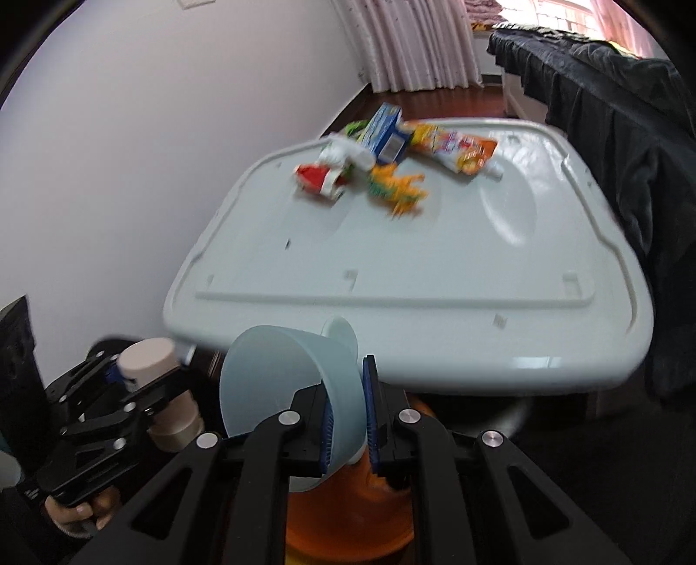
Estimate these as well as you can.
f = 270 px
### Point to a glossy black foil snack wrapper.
I can't spot any glossy black foil snack wrapper.

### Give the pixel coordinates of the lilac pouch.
I don't see the lilac pouch anywhere in the frame.

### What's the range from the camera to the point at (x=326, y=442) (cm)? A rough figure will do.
7 cm

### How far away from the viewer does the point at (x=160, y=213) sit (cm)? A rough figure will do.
53 cm

